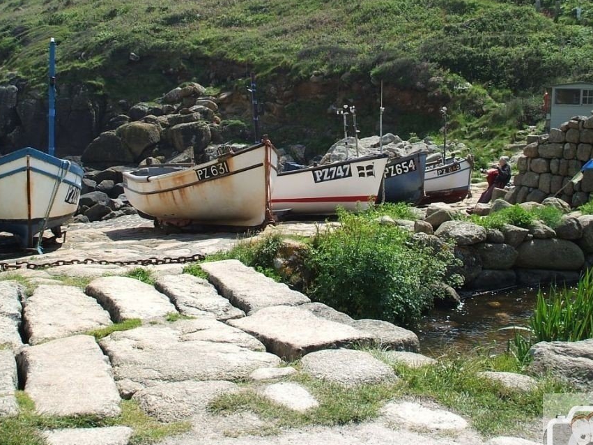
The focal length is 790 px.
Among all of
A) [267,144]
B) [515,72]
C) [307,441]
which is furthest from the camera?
[515,72]

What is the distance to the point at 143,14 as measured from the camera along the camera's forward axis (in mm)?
45354

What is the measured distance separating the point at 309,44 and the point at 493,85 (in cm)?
945

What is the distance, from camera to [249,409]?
160 inches

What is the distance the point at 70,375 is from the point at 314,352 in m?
1.46

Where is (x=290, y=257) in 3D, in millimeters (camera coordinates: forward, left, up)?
(8805, 70, -390)

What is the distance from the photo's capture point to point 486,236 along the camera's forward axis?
10719 mm

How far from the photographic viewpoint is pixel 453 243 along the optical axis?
1021 cm

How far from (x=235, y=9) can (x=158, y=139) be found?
51.3ft

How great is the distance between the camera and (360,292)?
7.98m

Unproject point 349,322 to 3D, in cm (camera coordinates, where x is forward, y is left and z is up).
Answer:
(591, -39, -74)

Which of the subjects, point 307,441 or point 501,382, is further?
point 501,382

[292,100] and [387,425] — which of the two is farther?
[292,100]

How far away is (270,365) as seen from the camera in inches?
190

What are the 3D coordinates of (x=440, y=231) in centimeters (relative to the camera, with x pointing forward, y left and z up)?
(1062, -193, -12)

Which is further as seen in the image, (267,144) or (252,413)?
(267,144)

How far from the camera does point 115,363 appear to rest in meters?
4.88

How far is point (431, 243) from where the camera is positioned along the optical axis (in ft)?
32.5

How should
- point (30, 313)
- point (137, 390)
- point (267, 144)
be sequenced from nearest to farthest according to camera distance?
1. point (137, 390)
2. point (30, 313)
3. point (267, 144)

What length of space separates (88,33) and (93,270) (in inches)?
1495

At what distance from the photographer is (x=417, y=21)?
36.2 m

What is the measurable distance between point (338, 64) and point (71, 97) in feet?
41.9

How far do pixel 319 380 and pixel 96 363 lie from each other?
140cm
